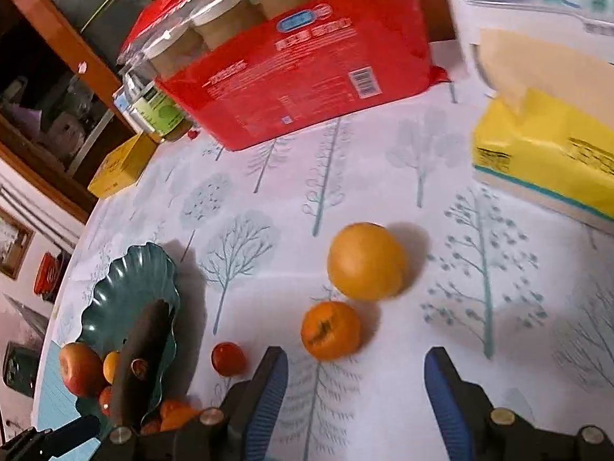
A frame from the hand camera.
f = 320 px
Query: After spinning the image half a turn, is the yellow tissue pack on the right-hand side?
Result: no
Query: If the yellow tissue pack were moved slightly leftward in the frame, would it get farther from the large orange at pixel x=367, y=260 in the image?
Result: no
